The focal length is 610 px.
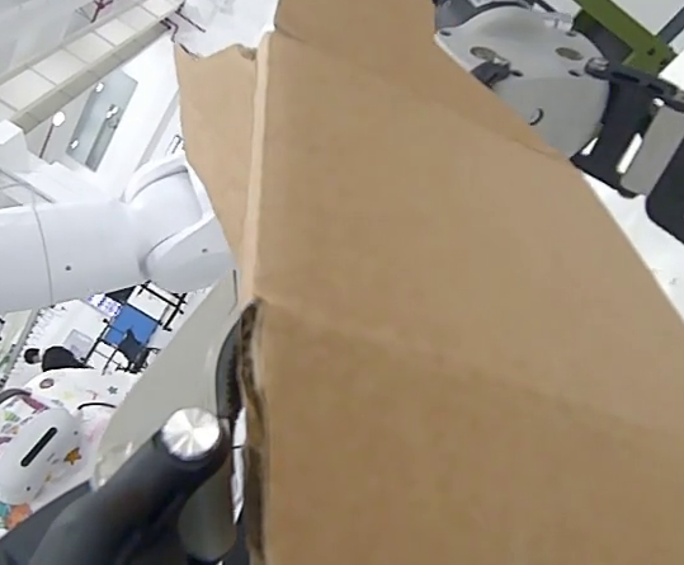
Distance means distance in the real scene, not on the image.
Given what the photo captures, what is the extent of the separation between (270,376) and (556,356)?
1.70 inches

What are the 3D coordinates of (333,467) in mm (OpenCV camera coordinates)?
(-1, 18, 61)

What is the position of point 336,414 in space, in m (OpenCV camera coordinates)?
(-0.001, 0.014, 0.064)

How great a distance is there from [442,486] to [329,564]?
1.6 cm

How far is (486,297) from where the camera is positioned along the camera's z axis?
0.084 metres

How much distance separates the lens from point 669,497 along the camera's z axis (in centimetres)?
8.1

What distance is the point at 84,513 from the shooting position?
7.3cm

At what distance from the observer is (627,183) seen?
0.853 ft

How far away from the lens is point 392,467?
64 millimetres

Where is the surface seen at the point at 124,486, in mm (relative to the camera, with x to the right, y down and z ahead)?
(-29, 27, 78)

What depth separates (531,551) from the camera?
0.067 meters

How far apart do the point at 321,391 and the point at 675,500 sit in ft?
0.171

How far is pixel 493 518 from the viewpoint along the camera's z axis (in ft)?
0.220

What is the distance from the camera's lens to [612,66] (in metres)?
0.247

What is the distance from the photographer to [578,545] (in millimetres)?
70
